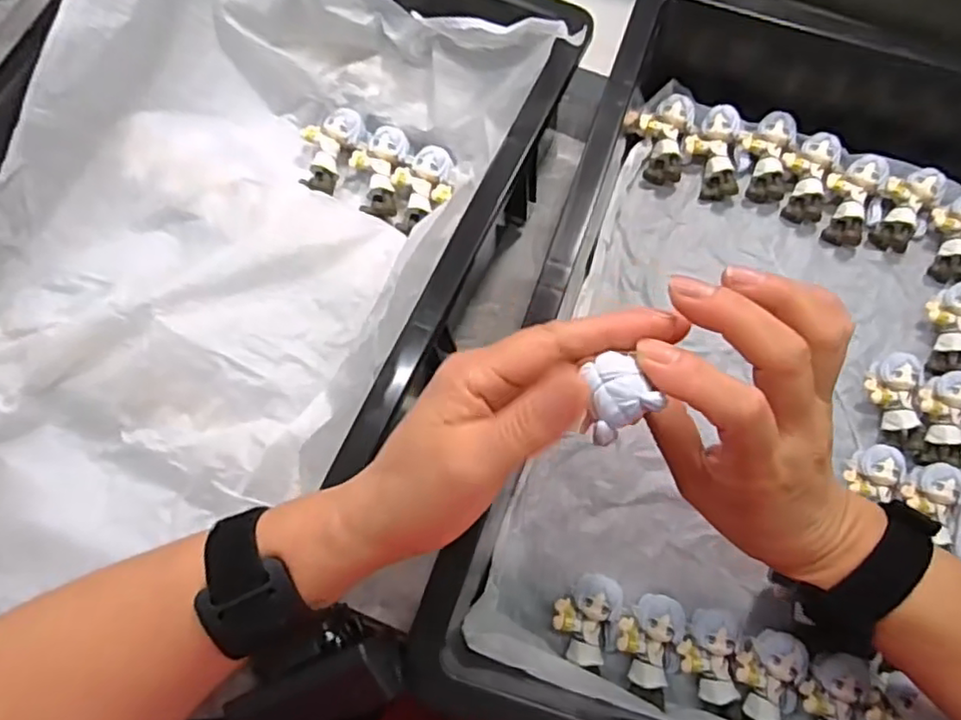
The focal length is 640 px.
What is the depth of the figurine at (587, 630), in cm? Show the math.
Edges: (600, 575), (570, 663)
Physical size ≈ 5.4 cm
Size in pixels = sqrt((600 - 570)^2 + (663 - 575)^2) = 93 px
Depth = focal length * physical size / size in pixels = 640 * 5.4 / 93 = 37.2 cm
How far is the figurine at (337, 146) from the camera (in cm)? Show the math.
Edges: (349, 108), (308, 188)
Physical size ≈ 6.3 cm
Size in pixels = sqrt((349 - 308)^2 + (188 - 108)^2) = 90 px
Depth = focal length * physical size / size in pixels = 640 * 6.3 / 90 = 44.8 cm
